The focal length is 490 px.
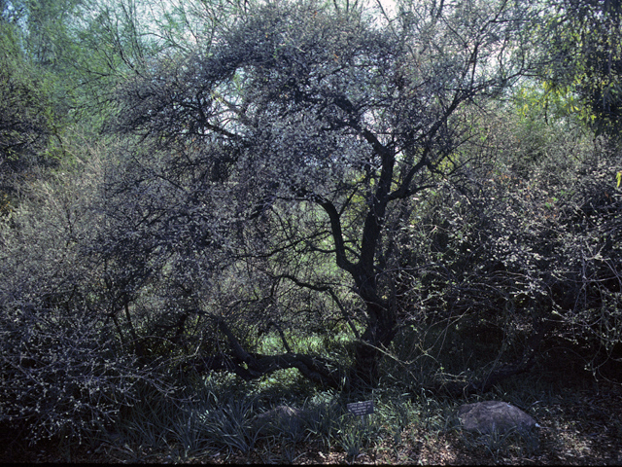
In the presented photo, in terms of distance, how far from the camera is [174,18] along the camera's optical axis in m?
10.6

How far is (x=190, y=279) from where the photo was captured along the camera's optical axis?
4.05m

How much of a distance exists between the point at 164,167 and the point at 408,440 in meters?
3.34

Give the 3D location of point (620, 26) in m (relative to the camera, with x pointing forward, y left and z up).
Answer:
(4.71, -2.96, 1.97)

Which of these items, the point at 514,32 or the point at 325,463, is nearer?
the point at 325,463

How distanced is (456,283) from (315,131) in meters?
2.04

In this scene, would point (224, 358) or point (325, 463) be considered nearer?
point (325, 463)

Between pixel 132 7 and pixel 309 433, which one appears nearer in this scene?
pixel 309 433

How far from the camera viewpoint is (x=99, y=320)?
185 inches

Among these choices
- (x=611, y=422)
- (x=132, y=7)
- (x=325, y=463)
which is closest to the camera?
(x=325, y=463)

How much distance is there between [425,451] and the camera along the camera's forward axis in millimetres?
3715

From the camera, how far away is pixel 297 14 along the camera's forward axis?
14.0 feet

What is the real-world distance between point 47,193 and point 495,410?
6367 millimetres

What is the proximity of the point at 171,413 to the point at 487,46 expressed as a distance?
4.30 meters

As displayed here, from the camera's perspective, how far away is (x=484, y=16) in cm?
439

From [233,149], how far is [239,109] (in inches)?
14.7

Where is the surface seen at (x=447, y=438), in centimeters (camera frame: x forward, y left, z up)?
(392, -108, -162)

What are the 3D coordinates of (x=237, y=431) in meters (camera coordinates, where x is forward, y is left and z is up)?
(3.90, 0.58, -1.56)

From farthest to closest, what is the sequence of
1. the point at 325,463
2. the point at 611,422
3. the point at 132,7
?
the point at 132,7
the point at 611,422
the point at 325,463

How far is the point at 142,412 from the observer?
4328 mm

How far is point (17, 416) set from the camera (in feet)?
11.7

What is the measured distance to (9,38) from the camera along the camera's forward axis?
35.2 ft

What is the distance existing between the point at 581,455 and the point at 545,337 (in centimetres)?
233
